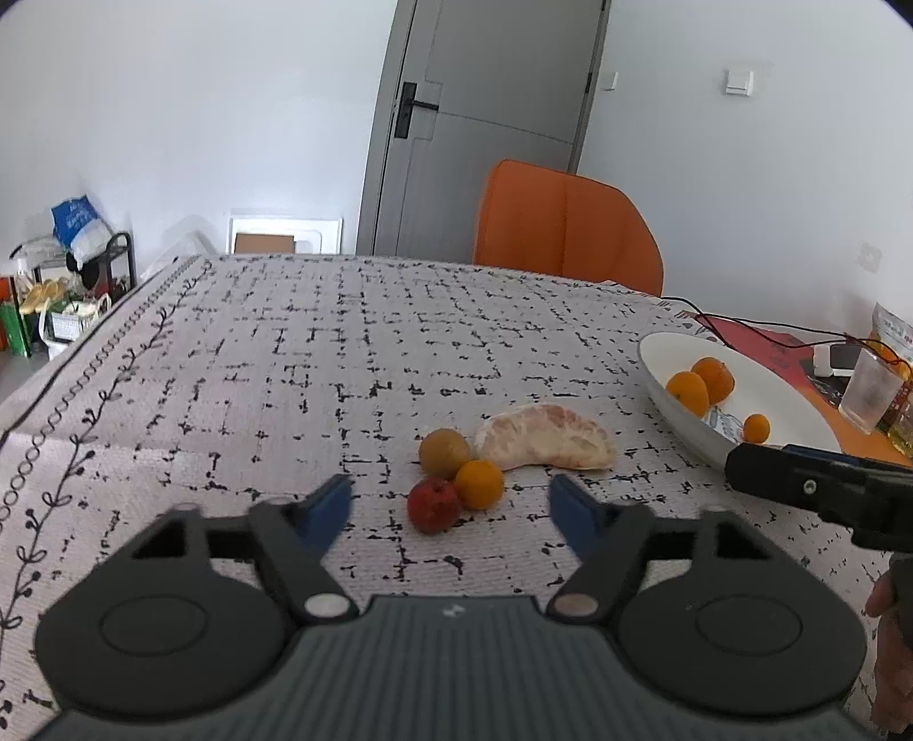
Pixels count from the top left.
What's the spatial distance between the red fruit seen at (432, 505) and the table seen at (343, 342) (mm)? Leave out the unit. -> 166
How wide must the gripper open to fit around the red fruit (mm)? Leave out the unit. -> 25
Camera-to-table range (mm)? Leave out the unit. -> 300
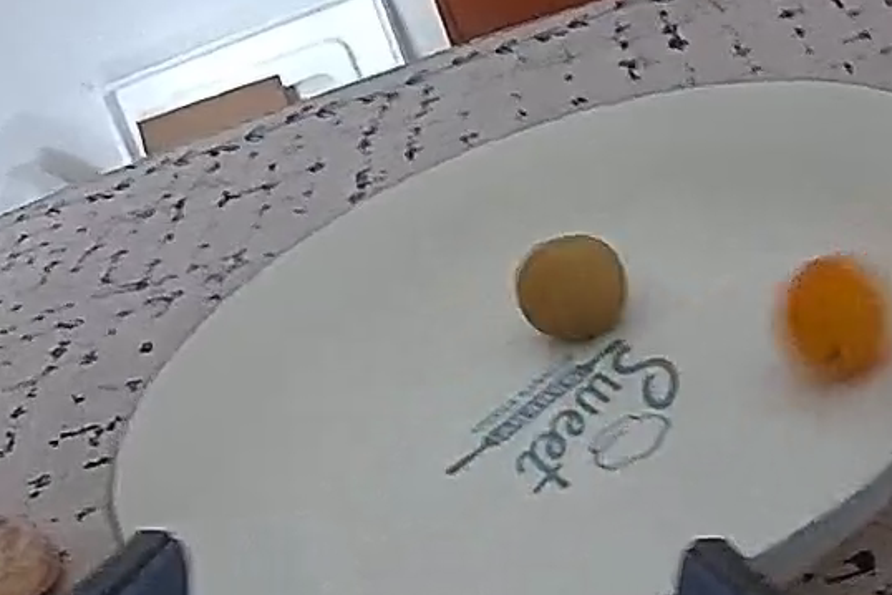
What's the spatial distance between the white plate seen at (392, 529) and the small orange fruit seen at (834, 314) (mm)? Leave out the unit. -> 106
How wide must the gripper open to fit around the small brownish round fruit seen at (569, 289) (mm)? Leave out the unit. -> 28
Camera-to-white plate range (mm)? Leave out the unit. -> 268
